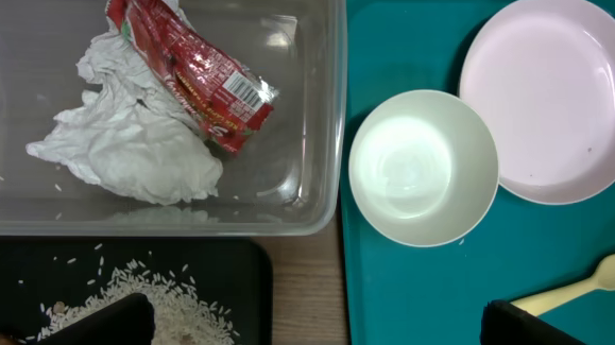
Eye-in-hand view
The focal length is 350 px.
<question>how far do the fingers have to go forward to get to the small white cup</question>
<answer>21.4 centimetres</answer>
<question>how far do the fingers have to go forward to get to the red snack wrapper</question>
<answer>19.5 centimetres</answer>
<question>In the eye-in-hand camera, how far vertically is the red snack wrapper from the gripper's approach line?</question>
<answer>Up 2.1 centimetres</answer>
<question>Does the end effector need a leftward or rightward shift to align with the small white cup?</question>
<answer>Right</answer>
